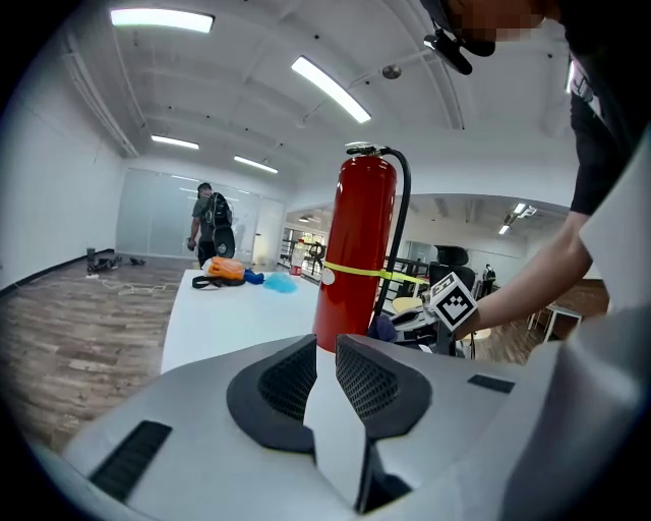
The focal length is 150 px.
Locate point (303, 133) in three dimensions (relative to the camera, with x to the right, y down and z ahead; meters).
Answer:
(-0.587, -3.137, 3.172)

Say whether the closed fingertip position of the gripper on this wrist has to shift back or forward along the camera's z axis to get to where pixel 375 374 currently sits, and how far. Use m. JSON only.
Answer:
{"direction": "back", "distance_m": 0.043}

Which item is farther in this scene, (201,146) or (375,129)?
(201,146)

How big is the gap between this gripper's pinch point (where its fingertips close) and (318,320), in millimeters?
226

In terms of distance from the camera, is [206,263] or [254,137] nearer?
[206,263]

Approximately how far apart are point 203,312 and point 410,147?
370.2cm

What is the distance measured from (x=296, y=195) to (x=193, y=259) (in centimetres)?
398.3

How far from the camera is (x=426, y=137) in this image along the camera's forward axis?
214.2 cm

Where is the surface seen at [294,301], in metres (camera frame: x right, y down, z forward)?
(-0.120, 0.154, 0.547)

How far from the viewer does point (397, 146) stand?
8.522ft

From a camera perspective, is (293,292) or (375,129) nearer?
(293,292)

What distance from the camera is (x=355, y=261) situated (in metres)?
0.28

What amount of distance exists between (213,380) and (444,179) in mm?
3169

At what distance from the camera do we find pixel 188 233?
136.54 inches

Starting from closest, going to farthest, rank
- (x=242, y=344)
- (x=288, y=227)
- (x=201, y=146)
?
(x=242, y=344) < (x=201, y=146) < (x=288, y=227)

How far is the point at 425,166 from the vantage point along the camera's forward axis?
2.26 m

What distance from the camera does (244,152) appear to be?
153.90 inches

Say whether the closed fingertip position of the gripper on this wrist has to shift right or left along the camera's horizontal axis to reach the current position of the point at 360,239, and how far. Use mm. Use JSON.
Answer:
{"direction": "right", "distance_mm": 53}

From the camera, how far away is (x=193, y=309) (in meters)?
0.32

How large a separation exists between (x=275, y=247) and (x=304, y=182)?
2566mm

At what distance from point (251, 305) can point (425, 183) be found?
3086 millimetres

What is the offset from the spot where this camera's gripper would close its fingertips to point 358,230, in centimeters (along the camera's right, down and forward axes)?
(5.0, -10.8, 16.8)

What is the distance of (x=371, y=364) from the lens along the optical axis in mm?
71

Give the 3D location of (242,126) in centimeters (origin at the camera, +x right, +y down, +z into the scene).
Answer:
(-216.5, -341.3, 289.9)

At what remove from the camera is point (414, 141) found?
232.8 cm

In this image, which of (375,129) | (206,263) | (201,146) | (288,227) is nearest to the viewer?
(206,263)

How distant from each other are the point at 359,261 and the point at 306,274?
4.09 metres
